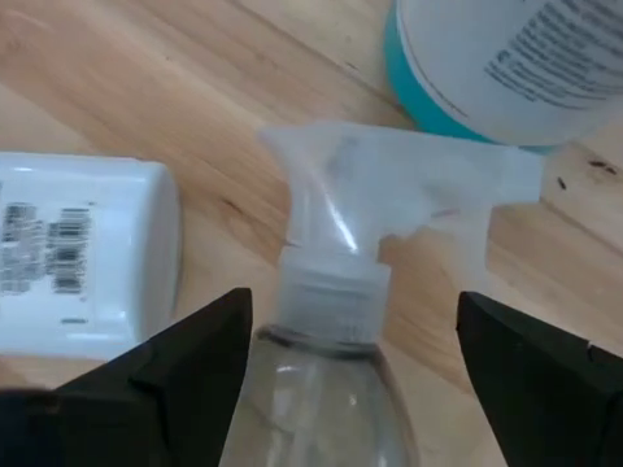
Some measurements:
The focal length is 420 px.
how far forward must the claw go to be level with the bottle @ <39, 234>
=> 21 millimeters
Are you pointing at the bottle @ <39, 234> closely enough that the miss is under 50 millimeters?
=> no
